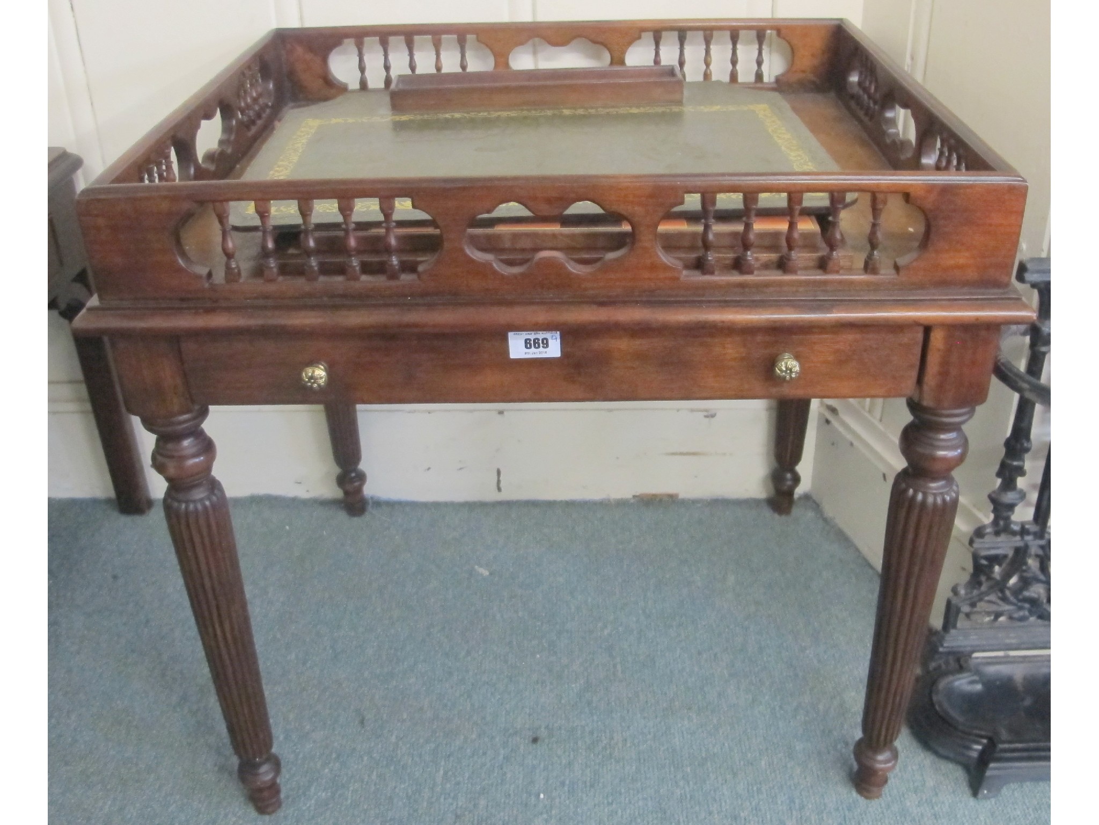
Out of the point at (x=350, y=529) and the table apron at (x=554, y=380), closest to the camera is the table apron at (x=554, y=380).
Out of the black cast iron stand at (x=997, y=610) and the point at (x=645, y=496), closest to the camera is the black cast iron stand at (x=997, y=610).
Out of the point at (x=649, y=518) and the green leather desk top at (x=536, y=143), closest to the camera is the green leather desk top at (x=536, y=143).
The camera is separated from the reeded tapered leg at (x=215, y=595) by 147.8 cm.
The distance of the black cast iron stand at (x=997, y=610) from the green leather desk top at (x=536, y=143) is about 69.9 cm.
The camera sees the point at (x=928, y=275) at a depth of 132.2 cm.
